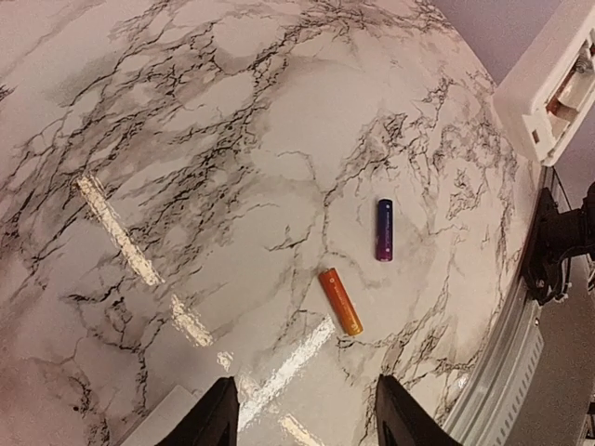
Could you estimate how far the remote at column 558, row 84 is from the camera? 3 in
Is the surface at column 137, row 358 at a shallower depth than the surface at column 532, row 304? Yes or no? Yes
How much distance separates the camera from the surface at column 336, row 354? 7 in
